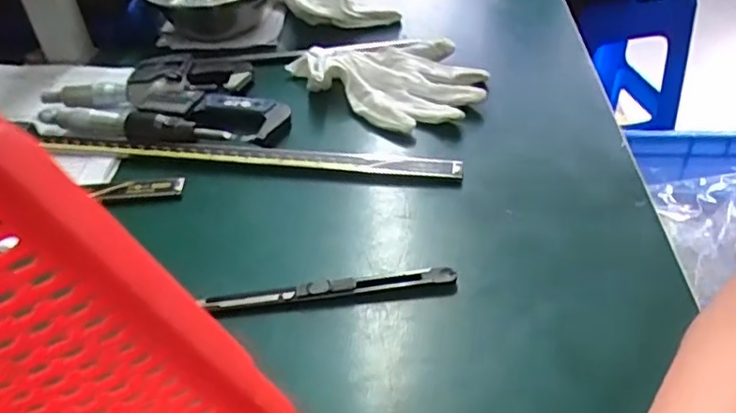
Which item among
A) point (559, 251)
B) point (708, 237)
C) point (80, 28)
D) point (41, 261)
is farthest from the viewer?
point (708, 237)

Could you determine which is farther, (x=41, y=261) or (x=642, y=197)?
(x=642, y=197)

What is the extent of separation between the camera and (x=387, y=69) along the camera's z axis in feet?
1.530

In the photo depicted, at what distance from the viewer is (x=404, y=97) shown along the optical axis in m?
0.453

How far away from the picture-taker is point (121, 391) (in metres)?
0.219

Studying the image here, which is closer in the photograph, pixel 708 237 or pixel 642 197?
pixel 642 197

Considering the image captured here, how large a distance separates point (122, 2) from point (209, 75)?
0.114 m

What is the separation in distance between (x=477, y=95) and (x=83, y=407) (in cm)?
33.1

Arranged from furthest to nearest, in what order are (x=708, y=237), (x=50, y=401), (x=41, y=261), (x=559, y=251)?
(x=708, y=237) → (x=559, y=251) → (x=50, y=401) → (x=41, y=261)

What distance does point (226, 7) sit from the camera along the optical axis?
20.43 inches

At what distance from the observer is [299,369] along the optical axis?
317 millimetres

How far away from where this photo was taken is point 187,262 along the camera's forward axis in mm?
372

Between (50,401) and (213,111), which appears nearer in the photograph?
(50,401)

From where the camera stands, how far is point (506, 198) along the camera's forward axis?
0.380 metres

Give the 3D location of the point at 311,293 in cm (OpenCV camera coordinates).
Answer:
(-3.0, 4.7, 32.6)

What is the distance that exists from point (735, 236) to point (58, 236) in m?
0.715

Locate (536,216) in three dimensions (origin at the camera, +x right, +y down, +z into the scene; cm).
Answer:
(10.2, 0.6, 36.7)

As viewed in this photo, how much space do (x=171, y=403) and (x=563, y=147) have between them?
29.3 centimetres

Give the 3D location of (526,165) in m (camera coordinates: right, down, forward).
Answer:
(0.103, -0.027, 0.397)

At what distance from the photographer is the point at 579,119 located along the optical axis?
1.377ft

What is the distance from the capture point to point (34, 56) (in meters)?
0.510

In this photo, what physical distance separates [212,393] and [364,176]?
0.206 meters

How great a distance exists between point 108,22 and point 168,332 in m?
0.410
